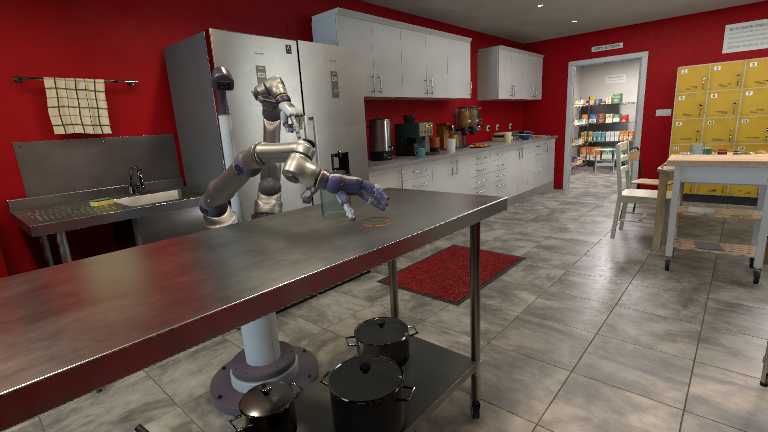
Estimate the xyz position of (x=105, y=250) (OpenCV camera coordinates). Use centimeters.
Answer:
(-177.8, 22.0, 254.7)

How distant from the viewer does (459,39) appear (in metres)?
4.71

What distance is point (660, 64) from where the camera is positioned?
562.2 centimetres

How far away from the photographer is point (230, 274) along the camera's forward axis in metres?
0.86

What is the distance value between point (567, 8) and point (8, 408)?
5597mm

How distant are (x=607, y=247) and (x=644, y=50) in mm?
3646

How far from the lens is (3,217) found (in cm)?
217.4

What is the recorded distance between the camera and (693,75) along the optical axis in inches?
201.77

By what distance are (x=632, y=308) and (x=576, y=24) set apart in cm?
450.6

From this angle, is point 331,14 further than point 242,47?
Yes

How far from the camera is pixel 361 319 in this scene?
2672 mm

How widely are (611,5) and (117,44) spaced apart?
5.01 metres

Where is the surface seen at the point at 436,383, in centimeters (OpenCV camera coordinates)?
(20.1, 64.0, 152.4)

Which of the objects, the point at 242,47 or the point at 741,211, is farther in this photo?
the point at 741,211

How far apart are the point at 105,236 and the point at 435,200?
2222mm

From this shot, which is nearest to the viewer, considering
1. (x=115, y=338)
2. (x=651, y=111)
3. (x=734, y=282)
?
(x=115, y=338)

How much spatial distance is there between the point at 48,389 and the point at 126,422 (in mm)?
1664

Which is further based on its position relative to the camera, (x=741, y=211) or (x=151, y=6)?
(x=741, y=211)

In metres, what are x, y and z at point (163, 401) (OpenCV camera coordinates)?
(-1.083, 0.911, 1.959)

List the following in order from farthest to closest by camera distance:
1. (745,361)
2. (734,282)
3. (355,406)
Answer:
(734,282), (745,361), (355,406)

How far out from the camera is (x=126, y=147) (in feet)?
8.43

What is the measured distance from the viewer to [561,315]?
2.57m

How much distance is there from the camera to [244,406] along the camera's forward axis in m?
1.25
